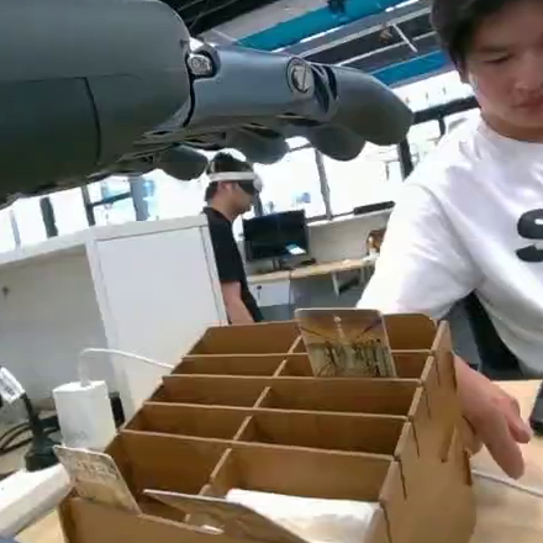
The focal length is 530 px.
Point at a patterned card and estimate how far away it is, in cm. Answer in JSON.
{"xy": [343, 342], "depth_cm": 30.3}
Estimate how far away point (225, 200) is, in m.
2.029
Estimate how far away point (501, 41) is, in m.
0.581
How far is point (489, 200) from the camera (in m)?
0.695
